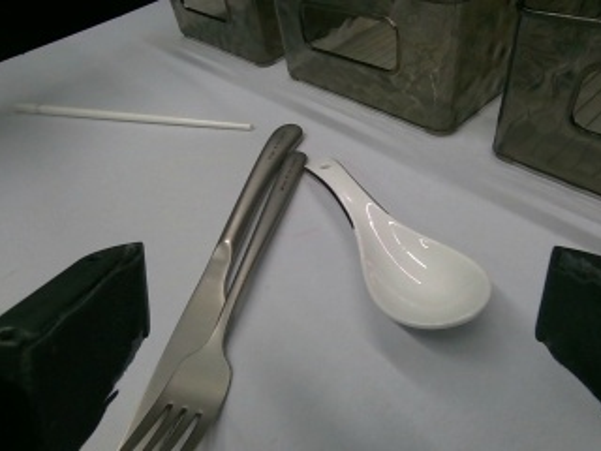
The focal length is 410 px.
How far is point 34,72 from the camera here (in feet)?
1.463

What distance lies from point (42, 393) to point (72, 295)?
0.051 ft

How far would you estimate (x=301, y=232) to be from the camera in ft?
0.676

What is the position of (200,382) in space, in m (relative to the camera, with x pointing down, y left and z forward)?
(0.061, 0.039, 0.158)

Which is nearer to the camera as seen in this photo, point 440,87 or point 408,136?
point 440,87

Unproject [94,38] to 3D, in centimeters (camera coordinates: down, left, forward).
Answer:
(-22.4, 24.7, 48.7)

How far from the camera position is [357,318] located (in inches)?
6.58

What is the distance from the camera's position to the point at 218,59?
375mm

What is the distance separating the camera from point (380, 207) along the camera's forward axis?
193 millimetres

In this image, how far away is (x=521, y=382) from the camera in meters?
0.139

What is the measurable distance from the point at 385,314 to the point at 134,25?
0.497 m

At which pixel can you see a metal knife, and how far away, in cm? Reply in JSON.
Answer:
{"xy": [254, 188], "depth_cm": 22.9}

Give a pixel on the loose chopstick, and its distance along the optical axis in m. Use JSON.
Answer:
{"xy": [132, 117], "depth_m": 0.323}

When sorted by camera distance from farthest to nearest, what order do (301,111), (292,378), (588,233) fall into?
(301,111) > (588,233) > (292,378)

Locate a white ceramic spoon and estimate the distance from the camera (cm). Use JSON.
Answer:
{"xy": [414, 269], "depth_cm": 17.2}

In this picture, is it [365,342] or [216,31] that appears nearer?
[365,342]

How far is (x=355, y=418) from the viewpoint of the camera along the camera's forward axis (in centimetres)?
14.0

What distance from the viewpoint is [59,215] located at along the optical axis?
25.5 cm

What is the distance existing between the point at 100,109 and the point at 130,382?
0.267m

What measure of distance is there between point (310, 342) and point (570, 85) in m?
0.152
